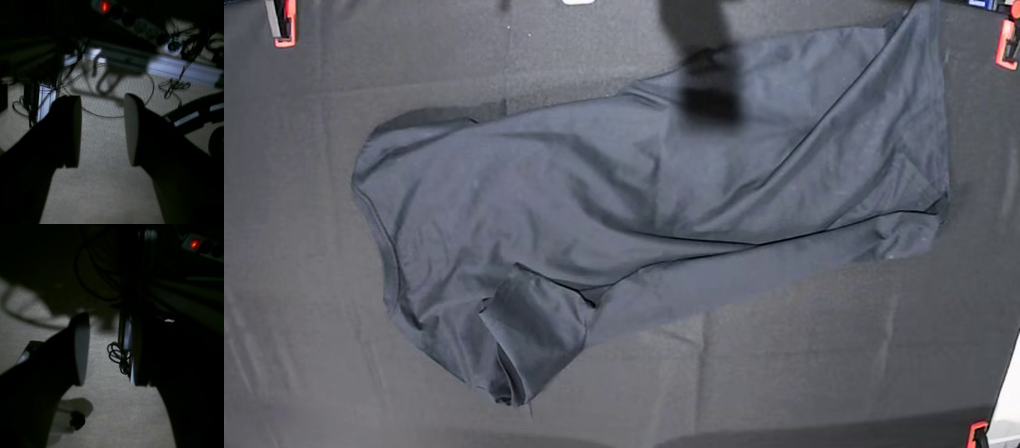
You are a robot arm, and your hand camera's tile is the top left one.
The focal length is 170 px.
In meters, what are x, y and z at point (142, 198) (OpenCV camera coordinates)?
(0.194, 0.557, 1.116)

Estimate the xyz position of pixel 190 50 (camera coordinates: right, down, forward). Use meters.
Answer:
(0.270, -0.214, 0.606)

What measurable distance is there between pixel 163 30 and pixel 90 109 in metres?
0.458

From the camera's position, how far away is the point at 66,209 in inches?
46.31

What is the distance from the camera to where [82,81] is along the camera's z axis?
0.767 metres

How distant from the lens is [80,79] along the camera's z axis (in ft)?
2.500

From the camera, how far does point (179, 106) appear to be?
0.809 metres

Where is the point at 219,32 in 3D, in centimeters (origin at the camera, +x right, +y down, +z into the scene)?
(34.3, -25.7, 57.1)

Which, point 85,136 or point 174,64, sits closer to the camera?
point 174,64

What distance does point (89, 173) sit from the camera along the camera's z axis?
3.374 ft

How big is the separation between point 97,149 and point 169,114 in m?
0.424

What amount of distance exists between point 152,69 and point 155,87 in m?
0.152

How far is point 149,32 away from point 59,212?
125.9cm

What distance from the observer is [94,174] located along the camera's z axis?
103.3 centimetres

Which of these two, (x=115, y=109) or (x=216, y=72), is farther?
(x=115, y=109)

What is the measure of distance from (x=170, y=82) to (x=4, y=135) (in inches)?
36.50

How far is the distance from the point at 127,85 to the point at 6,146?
79.6cm

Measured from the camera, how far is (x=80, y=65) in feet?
2.398

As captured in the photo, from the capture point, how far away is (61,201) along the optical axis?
3.757 ft

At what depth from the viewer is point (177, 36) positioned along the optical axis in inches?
23.33

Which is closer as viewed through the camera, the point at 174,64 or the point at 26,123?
the point at 174,64
